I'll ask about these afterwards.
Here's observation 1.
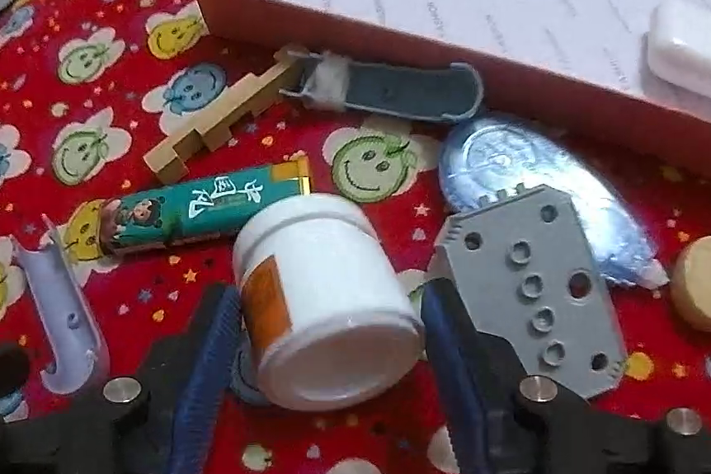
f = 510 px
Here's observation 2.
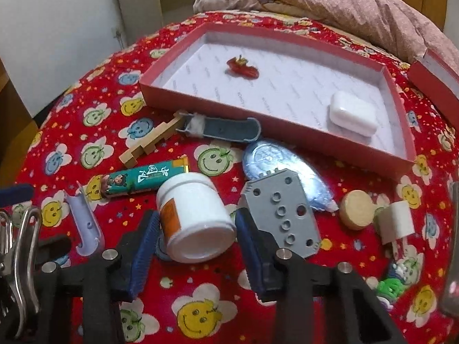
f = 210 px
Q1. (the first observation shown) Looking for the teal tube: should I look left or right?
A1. Left

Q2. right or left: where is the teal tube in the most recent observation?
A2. Left

